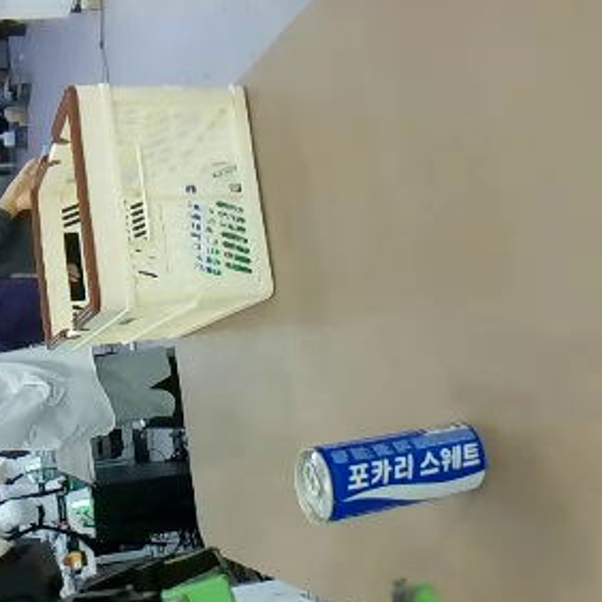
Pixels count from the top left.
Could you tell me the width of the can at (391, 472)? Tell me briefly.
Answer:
Best guess: 1.9 inches.
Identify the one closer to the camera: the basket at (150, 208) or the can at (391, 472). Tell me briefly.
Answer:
The closer one is the can.
